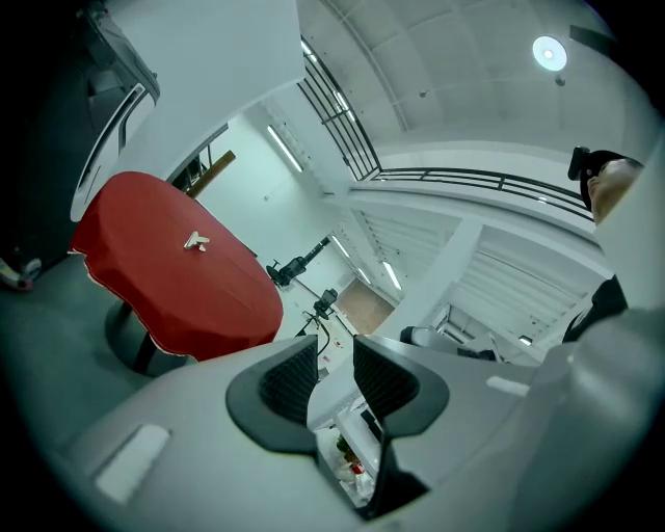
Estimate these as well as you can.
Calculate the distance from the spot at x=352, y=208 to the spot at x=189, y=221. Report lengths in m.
About 2.981 metres.

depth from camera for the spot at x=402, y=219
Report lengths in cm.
About 223.9 centimetres.

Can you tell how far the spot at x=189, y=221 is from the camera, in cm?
About 58.4 centimetres.

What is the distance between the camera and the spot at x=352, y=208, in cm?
About 319.0 centimetres.

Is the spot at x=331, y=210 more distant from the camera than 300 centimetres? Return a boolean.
True

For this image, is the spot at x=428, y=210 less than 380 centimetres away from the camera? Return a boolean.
True

